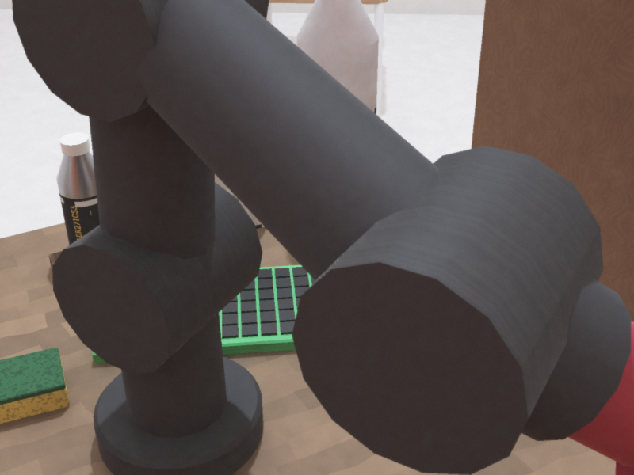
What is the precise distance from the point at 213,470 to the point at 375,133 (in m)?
0.373

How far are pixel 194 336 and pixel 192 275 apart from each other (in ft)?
0.212

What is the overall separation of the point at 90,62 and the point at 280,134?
0.488 feet

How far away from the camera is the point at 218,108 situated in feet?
1.433

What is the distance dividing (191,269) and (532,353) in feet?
1.050

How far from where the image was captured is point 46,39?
0.505 m

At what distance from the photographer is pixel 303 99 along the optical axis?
0.422 meters

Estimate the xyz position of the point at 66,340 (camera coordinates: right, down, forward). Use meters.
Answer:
(-0.250, 0.103, 0.848)

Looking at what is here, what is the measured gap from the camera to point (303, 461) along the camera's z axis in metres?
0.711

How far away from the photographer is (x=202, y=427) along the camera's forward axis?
692 millimetres

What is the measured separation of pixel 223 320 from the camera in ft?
2.775

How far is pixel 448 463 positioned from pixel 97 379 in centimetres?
50.5

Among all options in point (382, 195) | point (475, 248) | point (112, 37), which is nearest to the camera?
point (475, 248)

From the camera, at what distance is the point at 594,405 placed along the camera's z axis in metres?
0.382

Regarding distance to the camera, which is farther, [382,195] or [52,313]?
[52,313]

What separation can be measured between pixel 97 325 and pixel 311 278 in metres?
0.327

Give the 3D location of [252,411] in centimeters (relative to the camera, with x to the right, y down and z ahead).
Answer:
(-5.4, 14.6, 71.2)

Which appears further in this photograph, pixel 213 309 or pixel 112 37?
pixel 213 309

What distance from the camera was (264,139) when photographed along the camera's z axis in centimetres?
41.9

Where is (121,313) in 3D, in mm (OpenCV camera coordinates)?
(-138, 53, 600)

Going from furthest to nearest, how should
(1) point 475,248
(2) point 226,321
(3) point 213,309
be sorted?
(2) point 226,321, (3) point 213,309, (1) point 475,248

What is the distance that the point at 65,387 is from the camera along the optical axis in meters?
0.756
